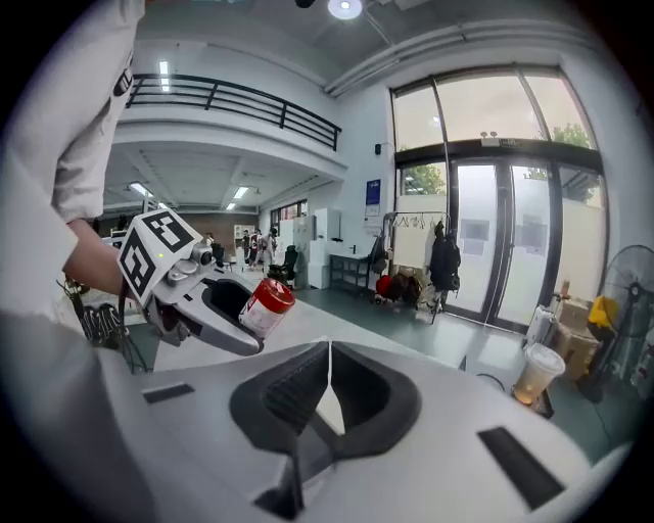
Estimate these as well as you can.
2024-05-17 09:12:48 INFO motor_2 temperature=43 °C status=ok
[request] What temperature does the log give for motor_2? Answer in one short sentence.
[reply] The log gives 43 °C for motor_2.
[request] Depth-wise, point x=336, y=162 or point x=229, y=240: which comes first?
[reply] point x=336, y=162
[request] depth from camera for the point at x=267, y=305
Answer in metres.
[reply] 0.15 m
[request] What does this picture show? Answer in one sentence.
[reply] A fisheye view from a gripper shows a white work surface in a large indoor hall, with a second gripper near a red and white container on the left and glass doors on the right.
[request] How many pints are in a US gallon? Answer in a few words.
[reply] 8 pints
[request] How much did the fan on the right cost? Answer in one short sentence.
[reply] I can't tell the fan's price from the photo.
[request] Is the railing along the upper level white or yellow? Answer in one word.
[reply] Black
